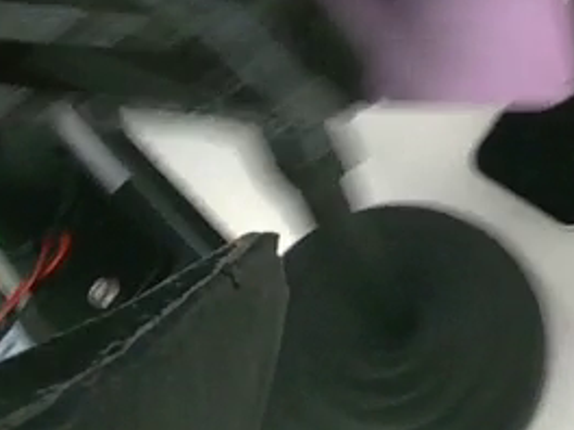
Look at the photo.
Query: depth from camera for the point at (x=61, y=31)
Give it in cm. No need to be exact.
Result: 20 centimeters.
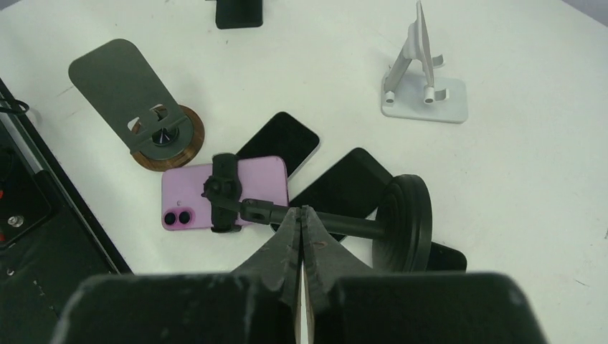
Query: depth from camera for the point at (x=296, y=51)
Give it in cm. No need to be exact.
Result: 44 centimeters.
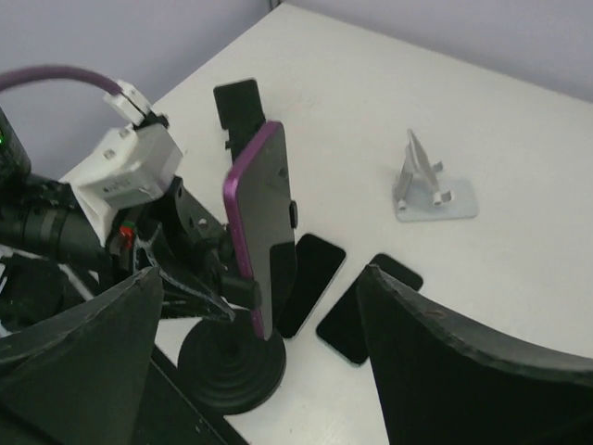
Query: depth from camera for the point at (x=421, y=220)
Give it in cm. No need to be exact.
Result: 57 centimeters.
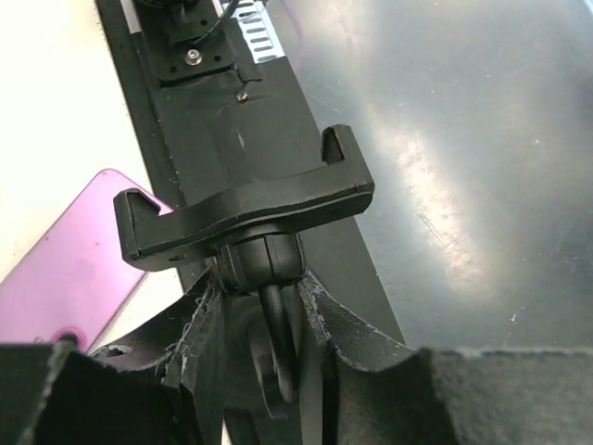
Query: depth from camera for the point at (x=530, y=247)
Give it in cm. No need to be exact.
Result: 36 centimeters.
